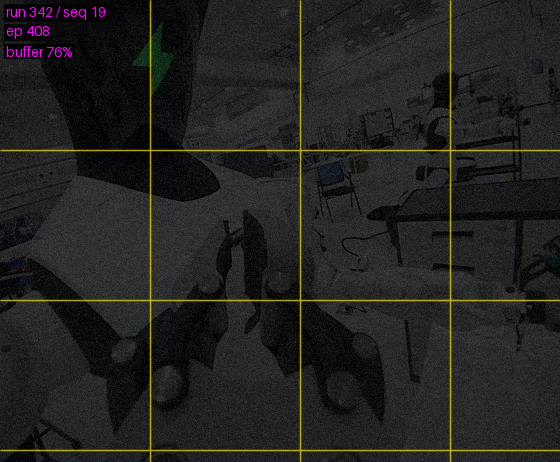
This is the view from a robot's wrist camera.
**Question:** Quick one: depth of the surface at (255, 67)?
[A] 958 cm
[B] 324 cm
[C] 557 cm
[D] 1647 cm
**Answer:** C

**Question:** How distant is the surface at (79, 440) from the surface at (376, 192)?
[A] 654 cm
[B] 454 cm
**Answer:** B

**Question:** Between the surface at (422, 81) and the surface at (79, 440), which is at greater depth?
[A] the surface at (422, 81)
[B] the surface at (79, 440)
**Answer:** A

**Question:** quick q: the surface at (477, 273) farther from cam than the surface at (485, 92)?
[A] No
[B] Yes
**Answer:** A

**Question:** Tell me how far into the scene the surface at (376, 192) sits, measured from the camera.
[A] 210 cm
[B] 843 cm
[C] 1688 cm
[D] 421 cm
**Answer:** D

